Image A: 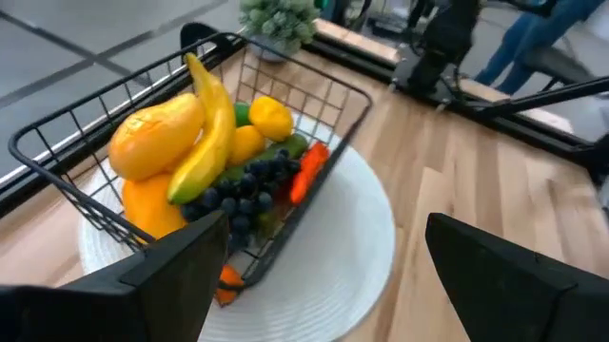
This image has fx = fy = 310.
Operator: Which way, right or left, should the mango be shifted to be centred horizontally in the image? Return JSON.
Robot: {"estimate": "right"}
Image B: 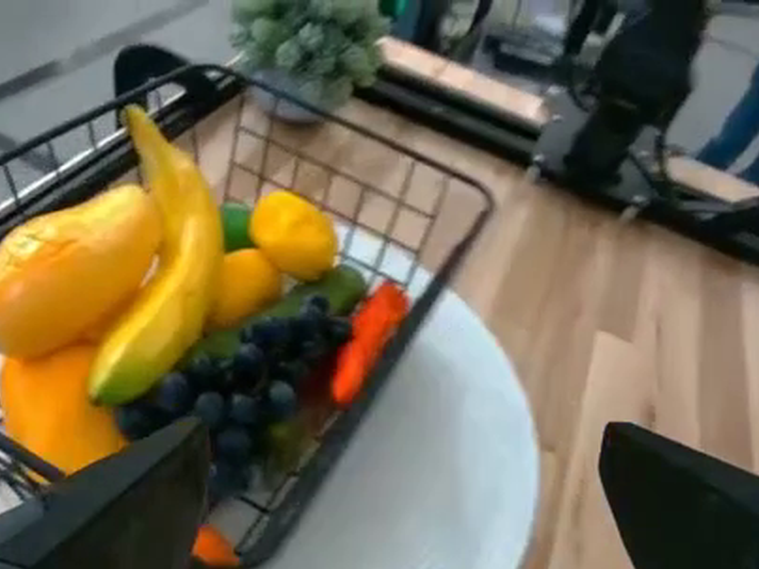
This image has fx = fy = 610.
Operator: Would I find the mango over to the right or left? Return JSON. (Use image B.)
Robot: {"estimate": "left"}
